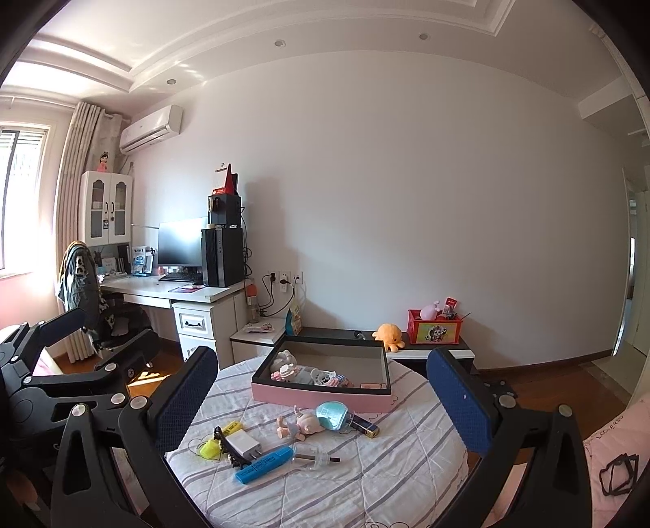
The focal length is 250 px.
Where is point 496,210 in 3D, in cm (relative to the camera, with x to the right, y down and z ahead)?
(124.4, -48.0, 140.2)

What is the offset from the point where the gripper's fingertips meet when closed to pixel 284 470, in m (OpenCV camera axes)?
(-0.056, 0.254, 0.163)

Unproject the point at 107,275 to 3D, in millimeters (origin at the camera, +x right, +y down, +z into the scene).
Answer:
(-1924, -20, 1657)

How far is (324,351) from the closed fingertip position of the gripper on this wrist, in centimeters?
57.6

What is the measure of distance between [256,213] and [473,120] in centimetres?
178.8

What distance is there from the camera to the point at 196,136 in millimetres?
1725

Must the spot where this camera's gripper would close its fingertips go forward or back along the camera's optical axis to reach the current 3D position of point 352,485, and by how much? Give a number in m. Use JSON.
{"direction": "forward", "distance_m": 0.134}

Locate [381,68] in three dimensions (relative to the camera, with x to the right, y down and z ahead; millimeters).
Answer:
(468, -1618, 1377)

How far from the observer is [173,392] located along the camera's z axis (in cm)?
7.0

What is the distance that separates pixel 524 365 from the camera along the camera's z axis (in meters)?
1.490

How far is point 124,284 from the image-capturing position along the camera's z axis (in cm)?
152.7

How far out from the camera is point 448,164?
1.428m

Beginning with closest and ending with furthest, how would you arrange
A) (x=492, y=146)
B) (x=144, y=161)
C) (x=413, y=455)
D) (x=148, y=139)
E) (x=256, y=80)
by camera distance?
(x=413, y=455)
(x=492, y=146)
(x=256, y=80)
(x=148, y=139)
(x=144, y=161)

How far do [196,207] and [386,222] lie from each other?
148.3 centimetres

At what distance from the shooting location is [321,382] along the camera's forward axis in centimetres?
50.9

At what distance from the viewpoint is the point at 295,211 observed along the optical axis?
1.666 m

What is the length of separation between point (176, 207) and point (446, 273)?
7.211 ft

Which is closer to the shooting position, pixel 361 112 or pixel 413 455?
pixel 413 455

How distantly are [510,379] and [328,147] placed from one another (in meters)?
2.257

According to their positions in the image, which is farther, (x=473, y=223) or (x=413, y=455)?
(x=473, y=223)

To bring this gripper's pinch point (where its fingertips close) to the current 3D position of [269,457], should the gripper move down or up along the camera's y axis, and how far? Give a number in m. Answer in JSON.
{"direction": "down", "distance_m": 0.238}

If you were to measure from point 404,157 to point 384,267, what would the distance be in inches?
30.13

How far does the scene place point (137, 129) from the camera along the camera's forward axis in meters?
1.638

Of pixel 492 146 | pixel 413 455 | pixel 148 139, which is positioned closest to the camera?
pixel 413 455

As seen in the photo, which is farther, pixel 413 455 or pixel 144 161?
pixel 144 161

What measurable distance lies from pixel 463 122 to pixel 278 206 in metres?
1.517

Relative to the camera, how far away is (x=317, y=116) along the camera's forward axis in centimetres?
153.9
